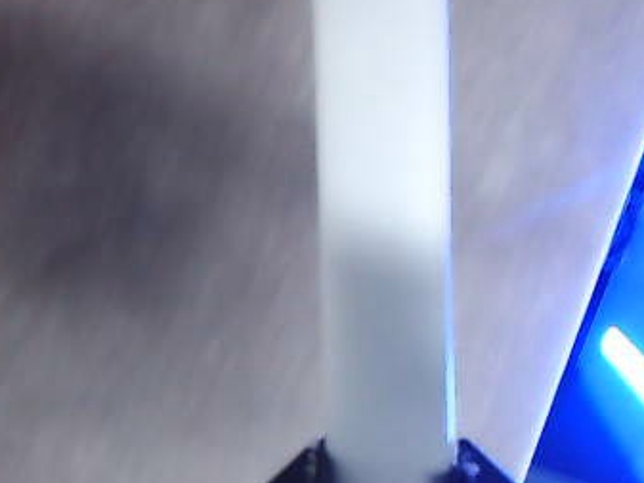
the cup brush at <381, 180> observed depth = 10.9 cm.
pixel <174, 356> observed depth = 23.1 cm.
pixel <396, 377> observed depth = 10.9 cm.
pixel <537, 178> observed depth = 22.3 cm.
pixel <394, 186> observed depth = 10.9 cm.
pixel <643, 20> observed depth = 21.9 cm.
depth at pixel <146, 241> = 22.9 cm.
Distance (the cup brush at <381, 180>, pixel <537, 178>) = 12.5 cm.
